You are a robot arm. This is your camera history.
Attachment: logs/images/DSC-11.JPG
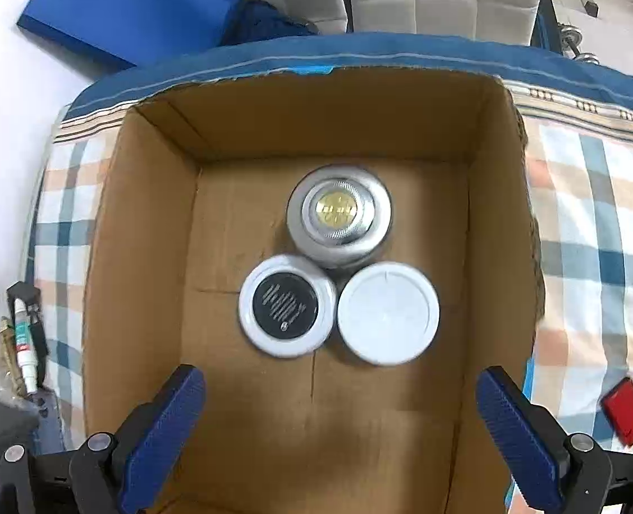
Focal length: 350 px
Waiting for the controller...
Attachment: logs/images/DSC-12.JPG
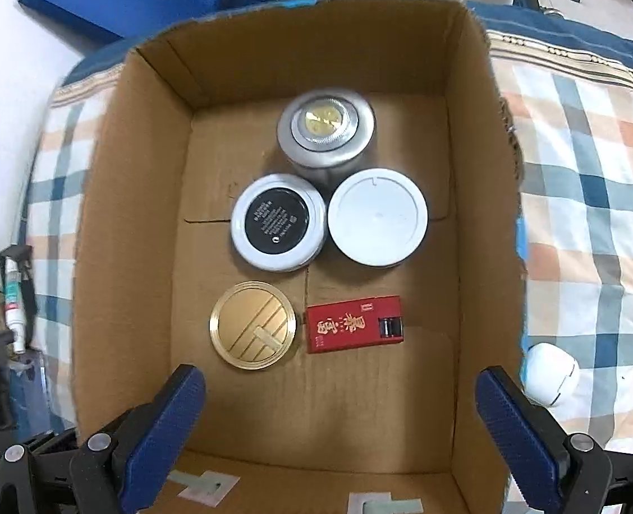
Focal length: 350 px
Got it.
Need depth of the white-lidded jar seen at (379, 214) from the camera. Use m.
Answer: 0.223
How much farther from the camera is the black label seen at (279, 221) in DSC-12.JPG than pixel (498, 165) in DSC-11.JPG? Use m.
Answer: 0.071
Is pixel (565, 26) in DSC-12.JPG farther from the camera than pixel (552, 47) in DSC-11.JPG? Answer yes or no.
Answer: no
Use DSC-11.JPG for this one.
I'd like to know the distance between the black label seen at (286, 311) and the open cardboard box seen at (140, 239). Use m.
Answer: 0.121
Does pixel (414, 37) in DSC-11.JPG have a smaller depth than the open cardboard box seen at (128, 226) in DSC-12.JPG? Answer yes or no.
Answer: no
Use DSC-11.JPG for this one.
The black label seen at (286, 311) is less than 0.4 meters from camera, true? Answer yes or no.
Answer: yes
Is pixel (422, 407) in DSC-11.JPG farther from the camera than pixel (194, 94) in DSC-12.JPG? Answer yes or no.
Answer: no
